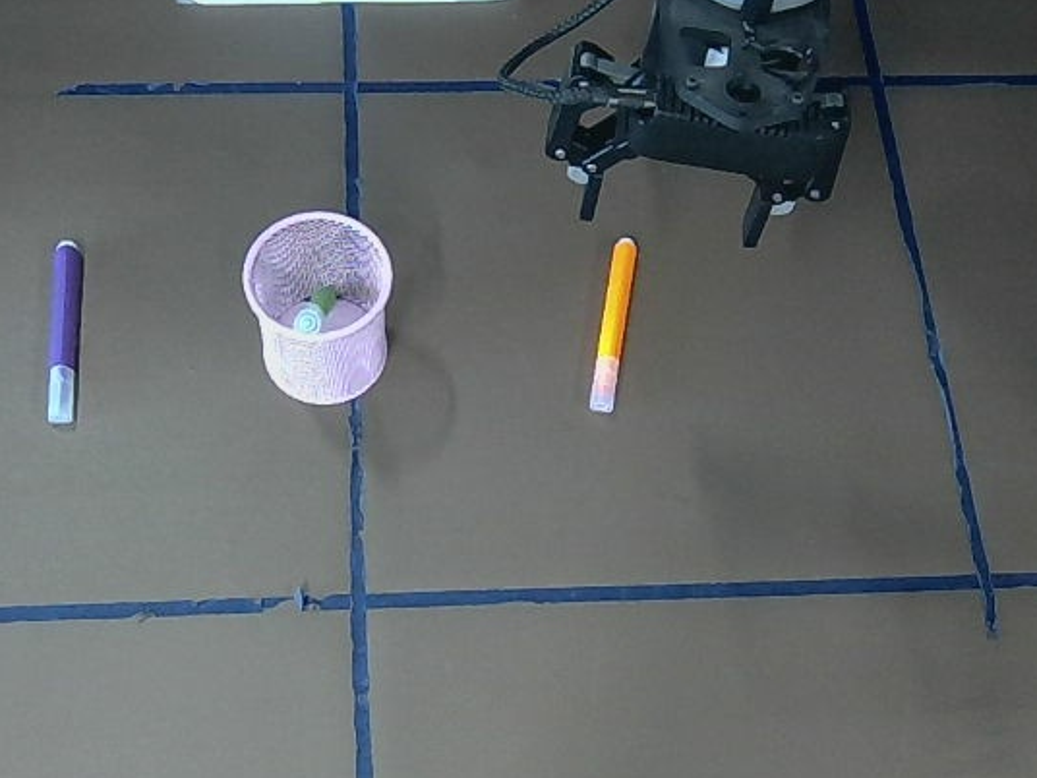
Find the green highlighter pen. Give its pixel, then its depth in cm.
(324, 299), 89.4 cm
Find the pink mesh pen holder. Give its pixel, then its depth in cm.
(320, 281), 90.1 cm
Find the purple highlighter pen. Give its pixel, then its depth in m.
(66, 324), 0.896 m
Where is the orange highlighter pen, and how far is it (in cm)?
(622, 275), 93.1 cm
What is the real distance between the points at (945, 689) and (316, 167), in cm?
55.3
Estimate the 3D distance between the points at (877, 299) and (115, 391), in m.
0.533
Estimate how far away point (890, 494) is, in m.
0.882
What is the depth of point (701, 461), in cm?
88.4
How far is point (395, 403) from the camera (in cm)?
88.7
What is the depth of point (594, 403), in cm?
89.6
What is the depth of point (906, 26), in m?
1.051
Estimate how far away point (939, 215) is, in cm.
97.2
